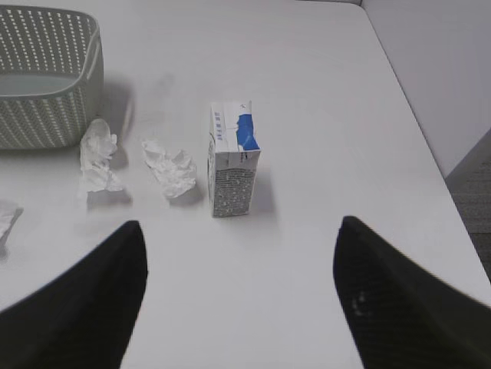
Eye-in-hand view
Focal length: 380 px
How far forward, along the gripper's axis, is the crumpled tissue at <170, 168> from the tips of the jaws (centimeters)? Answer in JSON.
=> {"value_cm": 26.0}
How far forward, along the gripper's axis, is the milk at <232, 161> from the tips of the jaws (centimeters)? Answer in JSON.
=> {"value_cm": 19.7}
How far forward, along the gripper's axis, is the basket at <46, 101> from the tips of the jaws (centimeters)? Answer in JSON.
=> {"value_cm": 25.6}
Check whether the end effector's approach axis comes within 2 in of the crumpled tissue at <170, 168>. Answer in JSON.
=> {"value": false}
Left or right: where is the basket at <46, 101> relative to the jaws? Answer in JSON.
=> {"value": "left"}
